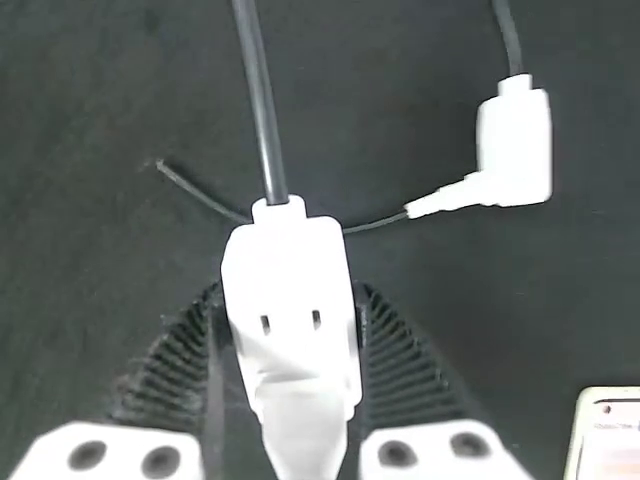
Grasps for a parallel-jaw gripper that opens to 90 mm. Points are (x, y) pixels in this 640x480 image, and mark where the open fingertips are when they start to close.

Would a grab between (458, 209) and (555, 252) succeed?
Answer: No

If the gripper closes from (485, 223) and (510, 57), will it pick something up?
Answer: Yes

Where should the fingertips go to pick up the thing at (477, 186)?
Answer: [[437, 133], [565, 197]]

